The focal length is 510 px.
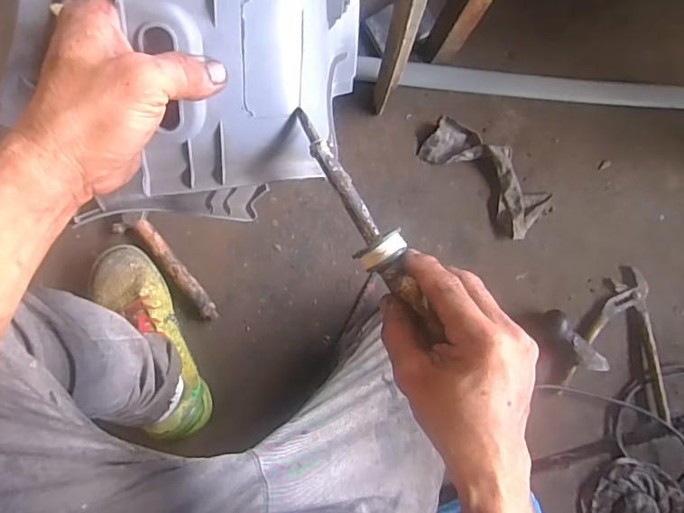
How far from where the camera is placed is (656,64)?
0.863 m

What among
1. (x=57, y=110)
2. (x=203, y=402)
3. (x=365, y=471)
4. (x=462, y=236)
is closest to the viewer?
(x=57, y=110)

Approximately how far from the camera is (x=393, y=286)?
0.328 m

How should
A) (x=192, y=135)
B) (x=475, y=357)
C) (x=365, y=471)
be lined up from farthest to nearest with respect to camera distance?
(x=365, y=471) > (x=192, y=135) > (x=475, y=357)

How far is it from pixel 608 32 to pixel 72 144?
90.4 cm

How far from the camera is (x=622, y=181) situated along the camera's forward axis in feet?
2.729

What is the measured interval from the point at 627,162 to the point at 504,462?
0.715m

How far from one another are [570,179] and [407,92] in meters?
0.302

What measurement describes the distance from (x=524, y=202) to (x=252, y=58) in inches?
23.49

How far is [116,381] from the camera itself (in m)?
0.507

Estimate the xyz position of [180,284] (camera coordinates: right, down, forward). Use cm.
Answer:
(-22.9, 3.9, 72.1)

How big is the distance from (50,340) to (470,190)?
0.609 m

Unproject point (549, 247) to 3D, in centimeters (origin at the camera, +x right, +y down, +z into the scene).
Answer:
(33.5, -1.5, 81.6)

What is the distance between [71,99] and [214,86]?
76mm

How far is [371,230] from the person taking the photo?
1.080ft

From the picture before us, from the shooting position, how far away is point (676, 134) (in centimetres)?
83.8

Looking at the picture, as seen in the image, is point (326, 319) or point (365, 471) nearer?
point (365, 471)

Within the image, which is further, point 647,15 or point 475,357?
point 647,15

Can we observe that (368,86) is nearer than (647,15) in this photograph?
Yes

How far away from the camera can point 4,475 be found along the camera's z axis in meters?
0.321

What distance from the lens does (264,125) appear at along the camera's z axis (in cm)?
32.4

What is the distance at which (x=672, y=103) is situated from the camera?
840 mm

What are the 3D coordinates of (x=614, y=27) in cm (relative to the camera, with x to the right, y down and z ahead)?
(45.9, -38.6, 85.5)
